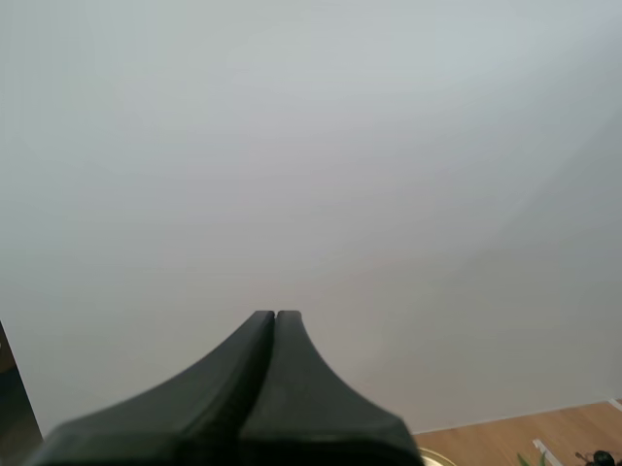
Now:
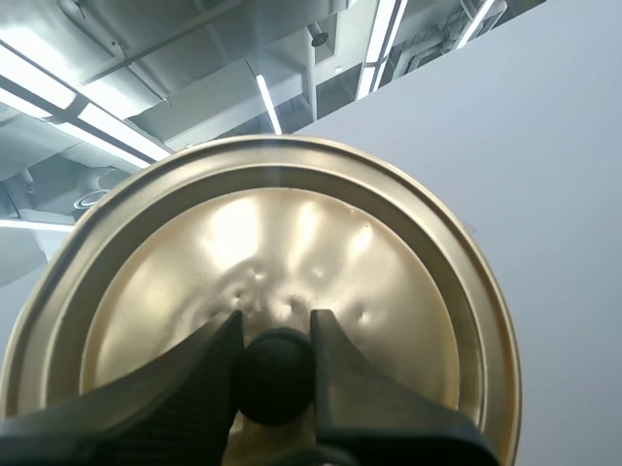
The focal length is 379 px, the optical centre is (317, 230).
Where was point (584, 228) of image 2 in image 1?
[473, 74]
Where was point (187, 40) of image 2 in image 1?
out of view
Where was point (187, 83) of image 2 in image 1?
out of view
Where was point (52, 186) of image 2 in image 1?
out of view
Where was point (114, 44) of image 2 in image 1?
out of view
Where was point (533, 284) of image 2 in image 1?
[427, 99]
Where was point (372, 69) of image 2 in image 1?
out of view
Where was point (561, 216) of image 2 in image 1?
[462, 60]
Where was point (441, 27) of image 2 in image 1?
out of view
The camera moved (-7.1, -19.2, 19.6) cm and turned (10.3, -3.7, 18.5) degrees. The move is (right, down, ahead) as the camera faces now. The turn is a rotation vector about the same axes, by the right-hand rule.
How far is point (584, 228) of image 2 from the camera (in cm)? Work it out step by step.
Same point in image 1: (473, 74)
Lens distortion: small
With the camera's turn undone = (473, 74) rotated by (-10.3, 3.7, -18.5) degrees = (445, 103)
Shift in x = 445 − 584 = -139 px
Pixels from centre = 445 − 317 = 128 px
Depth = (focal length × move right − pixels from centre × move ahead) ÷ shift = (379 × (-7.1) − 128 × 19.6) ÷ (-139) = (-2690.9 − 2508.8) ÷ (-139) = -5199.7 ÷ (-139) = 37.4 cm
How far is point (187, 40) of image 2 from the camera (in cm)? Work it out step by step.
Same point in image 1: out of view, so can't triangulate
Estimated depth ≈ 194.7 cm
